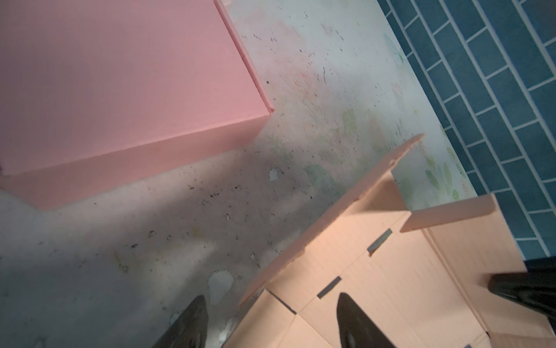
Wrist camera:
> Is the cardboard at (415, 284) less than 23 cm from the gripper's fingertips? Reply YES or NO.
YES
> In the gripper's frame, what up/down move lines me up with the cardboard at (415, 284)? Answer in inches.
It's 1.4 in down.
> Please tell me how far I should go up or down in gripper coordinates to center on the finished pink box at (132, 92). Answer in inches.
It's 3.3 in up in the gripper's frame.
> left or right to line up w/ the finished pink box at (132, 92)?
Easy: left.
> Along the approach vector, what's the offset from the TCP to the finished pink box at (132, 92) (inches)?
Roughly 2.3 in ahead of the tips.
